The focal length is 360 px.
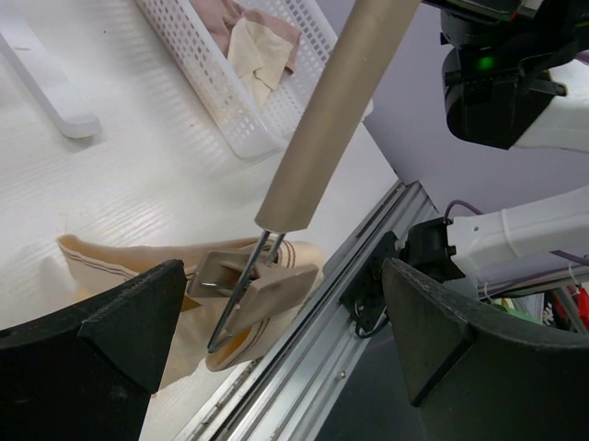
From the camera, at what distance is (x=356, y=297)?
0.54m

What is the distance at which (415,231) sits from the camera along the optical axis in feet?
1.70

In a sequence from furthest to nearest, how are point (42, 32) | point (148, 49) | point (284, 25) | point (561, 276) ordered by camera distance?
point (561, 276) > point (284, 25) > point (148, 49) > point (42, 32)

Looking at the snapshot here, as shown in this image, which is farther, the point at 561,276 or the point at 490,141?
the point at 561,276

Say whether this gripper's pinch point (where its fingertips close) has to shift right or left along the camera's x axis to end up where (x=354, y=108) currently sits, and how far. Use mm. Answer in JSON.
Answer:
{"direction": "right", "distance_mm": 24}

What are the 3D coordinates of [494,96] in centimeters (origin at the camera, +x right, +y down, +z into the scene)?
(13.8, -9.1, 24.9)

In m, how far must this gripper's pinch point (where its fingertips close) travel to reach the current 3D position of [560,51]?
0.23

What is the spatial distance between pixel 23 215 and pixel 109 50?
0.734ft

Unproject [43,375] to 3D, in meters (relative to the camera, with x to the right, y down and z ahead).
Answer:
(-0.047, 0.028, 0.066)

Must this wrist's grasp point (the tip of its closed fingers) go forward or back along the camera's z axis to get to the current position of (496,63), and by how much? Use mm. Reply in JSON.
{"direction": "forward", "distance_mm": 90}

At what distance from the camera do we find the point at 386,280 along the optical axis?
0.15 m

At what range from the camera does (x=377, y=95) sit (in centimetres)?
74.7

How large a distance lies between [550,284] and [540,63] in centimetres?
63.0

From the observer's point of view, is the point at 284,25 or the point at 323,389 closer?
the point at 323,389

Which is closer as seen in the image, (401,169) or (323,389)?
(323,389)

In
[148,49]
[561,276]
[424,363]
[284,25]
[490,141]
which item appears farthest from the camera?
[561,276]

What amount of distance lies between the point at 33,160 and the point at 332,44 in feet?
1.45

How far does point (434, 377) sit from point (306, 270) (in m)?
0.07

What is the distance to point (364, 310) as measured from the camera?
1.756ft

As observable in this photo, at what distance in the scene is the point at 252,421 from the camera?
37.8 centimetres

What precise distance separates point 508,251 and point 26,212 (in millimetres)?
514

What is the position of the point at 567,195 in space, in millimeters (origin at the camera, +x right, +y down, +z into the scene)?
(306, -35, 404)

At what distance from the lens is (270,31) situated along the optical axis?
0.54 metres

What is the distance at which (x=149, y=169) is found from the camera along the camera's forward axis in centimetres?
40.0

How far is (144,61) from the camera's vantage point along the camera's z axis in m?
0.44

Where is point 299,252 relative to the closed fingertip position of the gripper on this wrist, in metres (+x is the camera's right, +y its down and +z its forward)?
(0.007, -0.005, 0.007)

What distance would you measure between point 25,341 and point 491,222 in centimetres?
48.2
